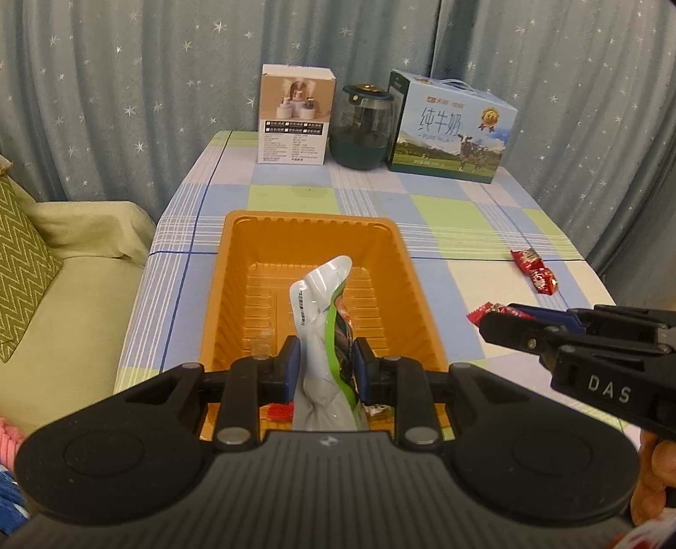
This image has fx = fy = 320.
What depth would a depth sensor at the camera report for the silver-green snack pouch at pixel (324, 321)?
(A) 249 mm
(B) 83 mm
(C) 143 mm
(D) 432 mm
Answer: C
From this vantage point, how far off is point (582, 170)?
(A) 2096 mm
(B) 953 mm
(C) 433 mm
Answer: B
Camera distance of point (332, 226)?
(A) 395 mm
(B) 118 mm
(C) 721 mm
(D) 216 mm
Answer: A
